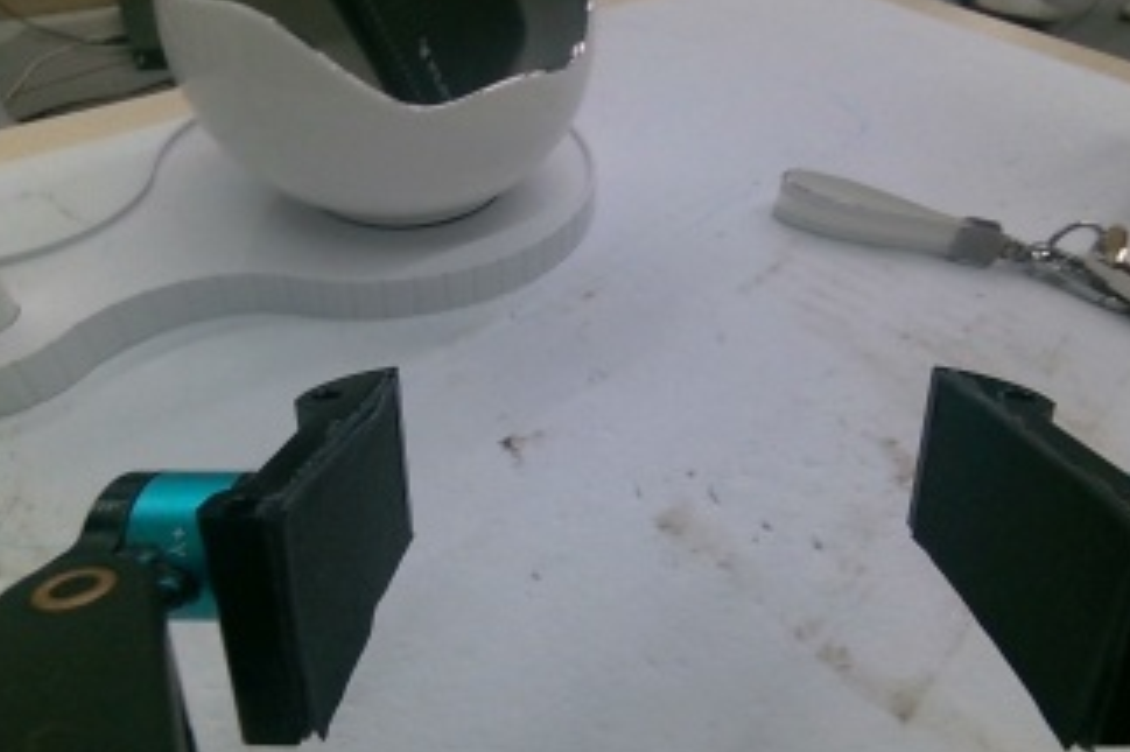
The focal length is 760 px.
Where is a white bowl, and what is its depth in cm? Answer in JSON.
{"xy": [397, 162], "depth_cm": 22.3}
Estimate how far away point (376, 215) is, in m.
0.248
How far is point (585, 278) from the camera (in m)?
0.277
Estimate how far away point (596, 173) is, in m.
0.332
